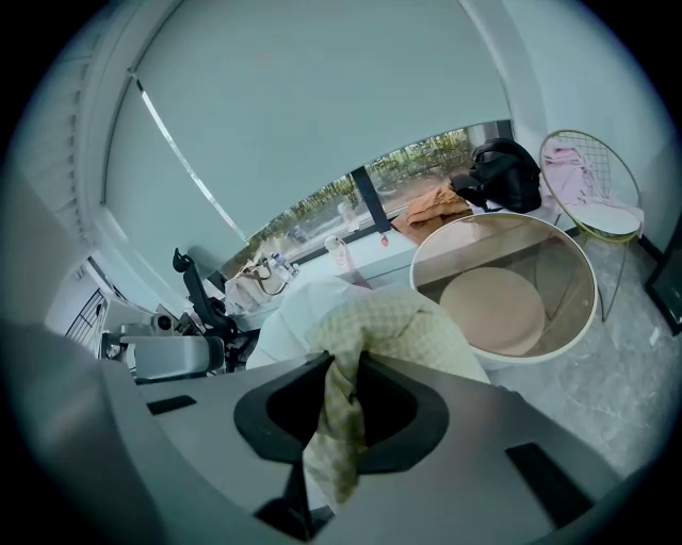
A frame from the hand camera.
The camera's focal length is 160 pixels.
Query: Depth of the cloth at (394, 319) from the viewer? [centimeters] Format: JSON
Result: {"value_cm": 10.5}
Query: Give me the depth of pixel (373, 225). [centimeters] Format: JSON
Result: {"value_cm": 98.2}
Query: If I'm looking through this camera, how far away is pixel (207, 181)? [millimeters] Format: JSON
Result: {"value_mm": 735}
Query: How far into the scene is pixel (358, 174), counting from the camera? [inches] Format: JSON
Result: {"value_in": 29.2}
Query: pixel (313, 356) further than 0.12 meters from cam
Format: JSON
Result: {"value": false}
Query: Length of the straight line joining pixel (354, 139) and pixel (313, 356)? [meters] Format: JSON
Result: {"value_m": 0.839}
